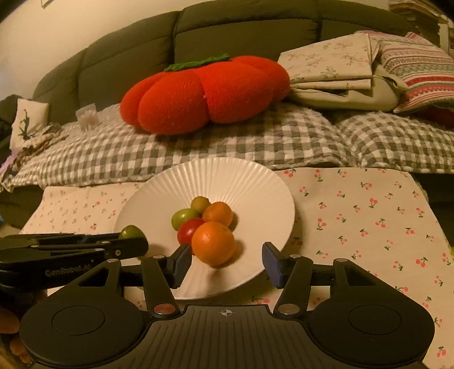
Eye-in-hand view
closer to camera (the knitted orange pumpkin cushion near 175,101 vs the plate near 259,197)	plate
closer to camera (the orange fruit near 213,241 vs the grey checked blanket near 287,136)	orange fruit
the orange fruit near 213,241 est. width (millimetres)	42
